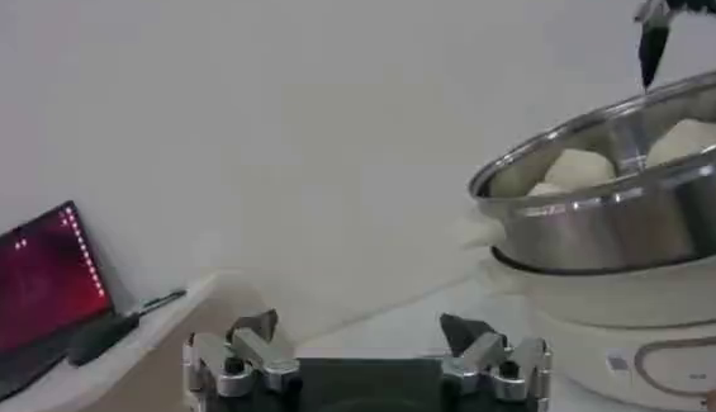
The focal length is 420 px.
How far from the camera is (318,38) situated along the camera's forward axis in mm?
702

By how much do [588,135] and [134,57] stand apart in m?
0.745

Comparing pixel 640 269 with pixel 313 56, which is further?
pixel 313 56

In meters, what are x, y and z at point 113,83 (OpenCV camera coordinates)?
(-0.455, -0.228, 0.757)

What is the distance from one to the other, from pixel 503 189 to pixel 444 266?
29.0 cm

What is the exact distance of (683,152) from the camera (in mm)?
401

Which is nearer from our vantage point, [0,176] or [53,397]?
[53,397]

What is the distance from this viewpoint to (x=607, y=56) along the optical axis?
0.651 m

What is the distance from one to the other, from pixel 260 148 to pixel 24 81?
1.578 feet

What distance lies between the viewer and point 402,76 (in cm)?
70.2

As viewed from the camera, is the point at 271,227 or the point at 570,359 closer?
the point at 570,359

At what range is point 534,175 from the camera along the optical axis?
534 mm

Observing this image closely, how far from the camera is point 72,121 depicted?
2.560ft

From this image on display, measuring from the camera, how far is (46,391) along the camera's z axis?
20.51 inches

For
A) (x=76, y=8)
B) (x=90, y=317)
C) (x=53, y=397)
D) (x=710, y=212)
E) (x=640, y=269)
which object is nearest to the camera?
(x=710, y=212)

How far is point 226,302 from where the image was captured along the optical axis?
32.81 inches

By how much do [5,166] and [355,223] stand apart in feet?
2.364

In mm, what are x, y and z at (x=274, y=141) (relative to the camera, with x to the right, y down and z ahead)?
(-152, -116, 751)

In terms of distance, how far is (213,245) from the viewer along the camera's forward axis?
0.807 meters

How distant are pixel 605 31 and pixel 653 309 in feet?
1.601

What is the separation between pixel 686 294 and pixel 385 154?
19.34 inches

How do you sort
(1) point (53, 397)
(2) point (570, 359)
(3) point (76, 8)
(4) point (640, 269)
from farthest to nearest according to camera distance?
(3) point (76, 8) → (1) point (53, 397) → (2) point (570, 359) → (4) point (640, 269)

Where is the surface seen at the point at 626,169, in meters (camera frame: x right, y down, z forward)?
(0.319, -0.043, 0.510)
